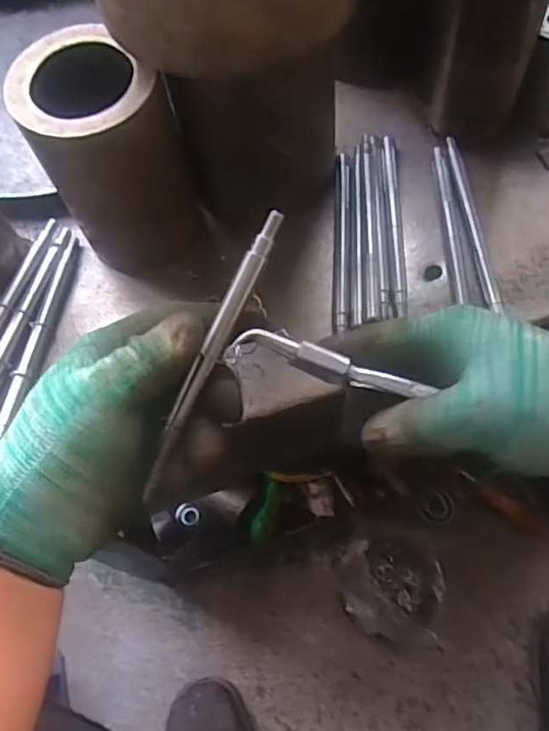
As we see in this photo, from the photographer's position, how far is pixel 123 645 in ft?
2.492

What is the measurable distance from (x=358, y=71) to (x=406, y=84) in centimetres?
4.3

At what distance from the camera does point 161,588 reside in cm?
79.0

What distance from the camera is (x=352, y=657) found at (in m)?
0.737

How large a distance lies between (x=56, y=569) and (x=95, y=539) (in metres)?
0.021

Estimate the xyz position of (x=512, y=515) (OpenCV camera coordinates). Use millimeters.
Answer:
(305, 192, 760)

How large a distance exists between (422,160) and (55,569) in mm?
394

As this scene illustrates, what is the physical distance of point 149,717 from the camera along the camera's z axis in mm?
720

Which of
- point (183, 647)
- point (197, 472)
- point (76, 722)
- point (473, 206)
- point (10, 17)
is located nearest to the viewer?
point (197, 472)

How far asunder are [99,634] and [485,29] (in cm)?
75.5

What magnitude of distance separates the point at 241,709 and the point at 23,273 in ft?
1.833

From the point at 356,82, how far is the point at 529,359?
1.189 feet

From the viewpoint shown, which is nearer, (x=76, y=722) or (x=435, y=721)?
(x=76, y=722)

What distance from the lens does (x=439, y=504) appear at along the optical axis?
2.557 feet

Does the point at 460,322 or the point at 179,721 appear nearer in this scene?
the point at 460,322

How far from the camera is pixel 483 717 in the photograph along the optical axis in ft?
2.274

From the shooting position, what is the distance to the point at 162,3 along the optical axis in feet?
0.986

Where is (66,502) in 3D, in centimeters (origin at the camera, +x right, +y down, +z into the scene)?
(-9.1, 6.0, 27.0)

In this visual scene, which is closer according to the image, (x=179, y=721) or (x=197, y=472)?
(x=197, y=472)

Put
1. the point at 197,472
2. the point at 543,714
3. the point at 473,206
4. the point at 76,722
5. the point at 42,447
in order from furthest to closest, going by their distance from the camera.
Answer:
the point at 543,714
the point at 473,206
the point at 76,722
the point at 197,472
the point at 42,447

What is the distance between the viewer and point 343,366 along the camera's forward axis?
296 millimetres

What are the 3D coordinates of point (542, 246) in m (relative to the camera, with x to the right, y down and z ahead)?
(0.198, -0.087, 0.447)

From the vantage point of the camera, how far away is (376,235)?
44.8 centimetres
